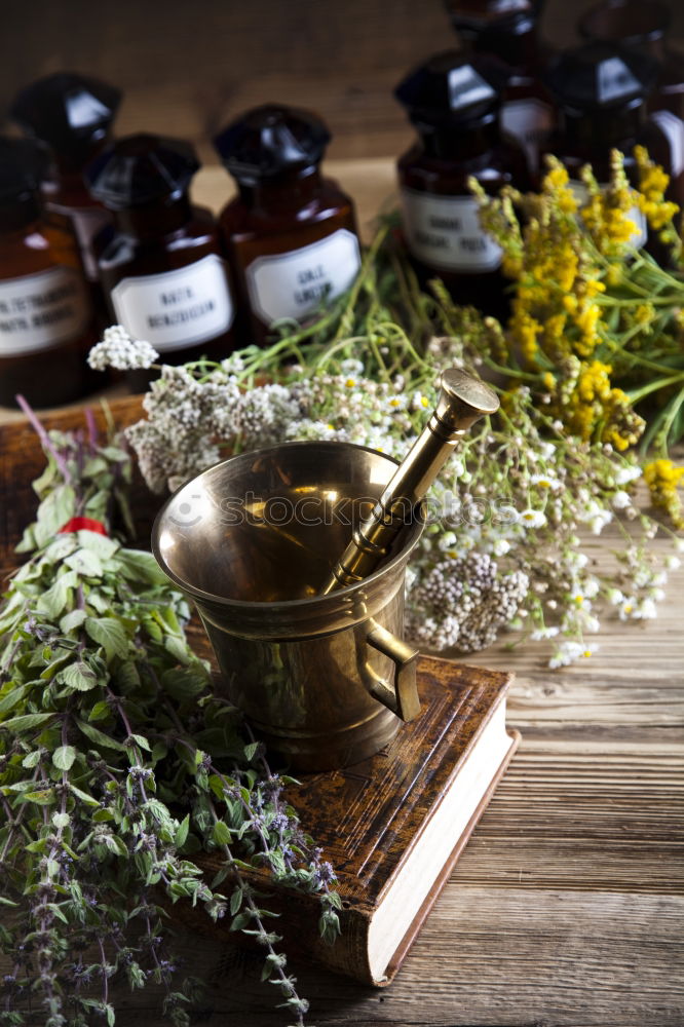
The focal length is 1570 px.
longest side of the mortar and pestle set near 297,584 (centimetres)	16.2
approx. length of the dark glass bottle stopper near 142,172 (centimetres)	5.9
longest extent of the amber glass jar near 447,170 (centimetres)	14.2
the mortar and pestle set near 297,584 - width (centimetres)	10.0
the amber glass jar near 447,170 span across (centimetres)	7.2
